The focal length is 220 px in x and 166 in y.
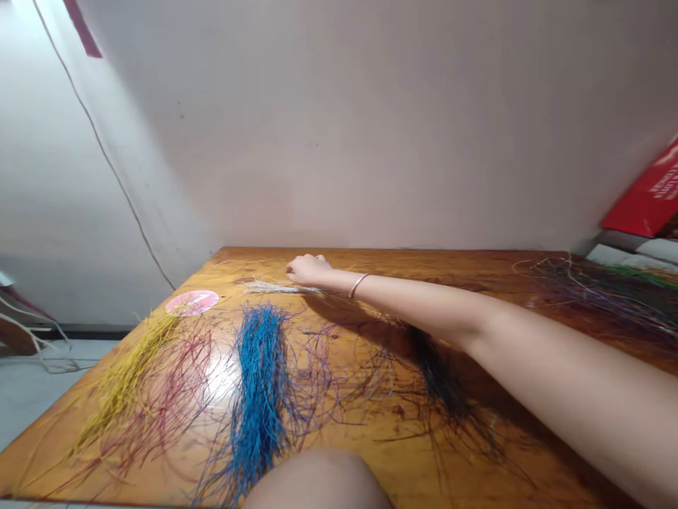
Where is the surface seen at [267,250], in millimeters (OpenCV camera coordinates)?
(-255, -17, 765)

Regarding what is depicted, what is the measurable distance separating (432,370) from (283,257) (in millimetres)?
533

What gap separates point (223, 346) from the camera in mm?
363

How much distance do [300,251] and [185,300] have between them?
408 millimetres

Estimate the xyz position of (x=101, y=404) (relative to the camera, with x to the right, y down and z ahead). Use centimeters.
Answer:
(-30.6, 25.8, 24.7)

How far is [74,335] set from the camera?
42.77 inches

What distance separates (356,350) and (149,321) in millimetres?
400

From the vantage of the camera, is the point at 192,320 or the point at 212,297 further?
the point at 212,297

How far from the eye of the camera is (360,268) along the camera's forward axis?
66.8cm

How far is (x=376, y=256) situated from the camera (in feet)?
2.492

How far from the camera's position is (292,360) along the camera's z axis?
1.145 ft

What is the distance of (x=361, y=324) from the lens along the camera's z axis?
1.453 feet

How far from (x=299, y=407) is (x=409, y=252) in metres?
0.671

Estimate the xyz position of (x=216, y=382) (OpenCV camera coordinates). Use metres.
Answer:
(-0.181, 0.249, 0.303)

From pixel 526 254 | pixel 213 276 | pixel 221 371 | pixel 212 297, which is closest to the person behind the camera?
pixel 221 371

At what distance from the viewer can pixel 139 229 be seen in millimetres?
668

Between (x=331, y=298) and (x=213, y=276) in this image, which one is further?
(x=213, y=276)

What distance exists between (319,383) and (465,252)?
72.5cm

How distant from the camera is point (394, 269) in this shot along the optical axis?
0.672 m

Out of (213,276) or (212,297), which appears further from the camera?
(213,276)

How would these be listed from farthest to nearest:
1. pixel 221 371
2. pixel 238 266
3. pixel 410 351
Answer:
1. pixel 238 266
2. pixel 410 351
3. pixel 221 371

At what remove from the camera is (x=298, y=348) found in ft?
1.225

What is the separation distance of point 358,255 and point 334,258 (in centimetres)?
8.9
